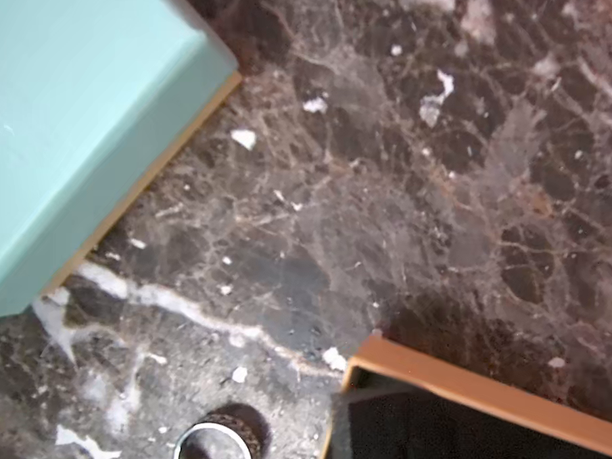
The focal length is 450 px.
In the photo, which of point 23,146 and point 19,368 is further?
point 19,368

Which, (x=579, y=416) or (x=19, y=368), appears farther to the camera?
(x=19, y=368)

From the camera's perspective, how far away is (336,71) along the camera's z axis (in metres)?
0.126

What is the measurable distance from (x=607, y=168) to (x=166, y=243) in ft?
0.391

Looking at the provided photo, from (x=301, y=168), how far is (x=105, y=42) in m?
0.045

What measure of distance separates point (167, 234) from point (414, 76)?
7.7cm

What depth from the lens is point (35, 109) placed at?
0.114 m

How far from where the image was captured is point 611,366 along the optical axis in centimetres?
10.5

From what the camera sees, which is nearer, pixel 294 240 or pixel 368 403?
pixel 368 403

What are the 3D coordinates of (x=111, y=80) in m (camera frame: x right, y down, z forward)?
(-0.036, -0.026, 0.110)

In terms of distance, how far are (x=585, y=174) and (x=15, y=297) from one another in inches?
5.58

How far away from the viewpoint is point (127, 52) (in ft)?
0.357

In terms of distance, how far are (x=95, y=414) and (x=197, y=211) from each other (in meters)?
0.063

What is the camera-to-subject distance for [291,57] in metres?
0.129

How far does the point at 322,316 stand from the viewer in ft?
0.418

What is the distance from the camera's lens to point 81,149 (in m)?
0.112

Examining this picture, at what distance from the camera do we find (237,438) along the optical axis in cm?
12.7

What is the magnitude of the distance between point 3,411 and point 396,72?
0.142m

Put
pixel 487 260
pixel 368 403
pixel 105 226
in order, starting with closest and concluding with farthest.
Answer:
pixel 368 403 → pixel 487 260 → pixel 105 226

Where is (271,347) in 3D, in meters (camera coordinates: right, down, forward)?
(-0.009, 0.031, 0.131)

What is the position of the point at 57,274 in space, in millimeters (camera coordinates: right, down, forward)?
(-59, 12, 134)

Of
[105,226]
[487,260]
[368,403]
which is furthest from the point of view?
[105,226]

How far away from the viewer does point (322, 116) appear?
127 millimetres
